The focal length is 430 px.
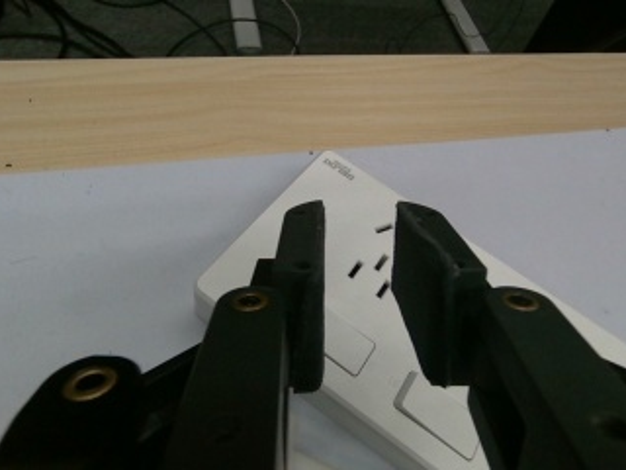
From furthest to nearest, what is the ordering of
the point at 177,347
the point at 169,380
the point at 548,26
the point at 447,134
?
the point at 548,26
the point at 447,134
the point at 177,347
the point at 169,380

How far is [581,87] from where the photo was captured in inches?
12.66

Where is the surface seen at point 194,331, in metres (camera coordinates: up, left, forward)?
(-0.037, 0.045, 0.164)

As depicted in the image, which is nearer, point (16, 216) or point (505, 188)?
point (16, 216)

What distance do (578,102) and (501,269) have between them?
22.0 centimetres

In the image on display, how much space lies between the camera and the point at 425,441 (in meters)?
0.13

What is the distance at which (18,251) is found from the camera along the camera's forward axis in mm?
169

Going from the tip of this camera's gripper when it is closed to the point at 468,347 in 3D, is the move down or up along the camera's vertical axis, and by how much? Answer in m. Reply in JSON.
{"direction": "down", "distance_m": 0.020}

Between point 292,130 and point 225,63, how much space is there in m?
0.07

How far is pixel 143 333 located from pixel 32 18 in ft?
4.31

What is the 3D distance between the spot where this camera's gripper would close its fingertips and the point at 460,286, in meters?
0.04

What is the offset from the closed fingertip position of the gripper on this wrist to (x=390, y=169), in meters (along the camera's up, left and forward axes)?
(0.036, -0.026, 0.109)

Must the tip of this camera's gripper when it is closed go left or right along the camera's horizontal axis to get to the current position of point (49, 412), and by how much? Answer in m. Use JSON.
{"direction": "left", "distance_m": 0.049}

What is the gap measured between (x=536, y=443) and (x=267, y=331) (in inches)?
1.60

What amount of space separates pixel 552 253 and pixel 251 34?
3.871ft

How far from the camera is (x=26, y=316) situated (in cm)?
15.7

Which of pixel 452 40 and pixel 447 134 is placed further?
pixel 452 40

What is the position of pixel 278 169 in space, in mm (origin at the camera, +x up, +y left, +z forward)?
(32, 17, 209)

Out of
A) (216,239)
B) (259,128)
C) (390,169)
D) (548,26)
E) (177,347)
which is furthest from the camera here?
(548,26)

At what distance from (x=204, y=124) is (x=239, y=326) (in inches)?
7.84

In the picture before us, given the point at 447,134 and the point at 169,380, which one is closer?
the point at 169,380

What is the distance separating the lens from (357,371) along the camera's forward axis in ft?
0.46

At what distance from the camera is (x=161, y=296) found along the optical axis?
0.552 feet

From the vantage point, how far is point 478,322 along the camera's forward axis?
3.05 inches

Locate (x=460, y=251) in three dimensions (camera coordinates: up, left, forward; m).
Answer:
(-0.003, -0.030, 0.086)

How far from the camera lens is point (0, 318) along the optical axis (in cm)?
15.6

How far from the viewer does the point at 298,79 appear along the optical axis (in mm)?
275
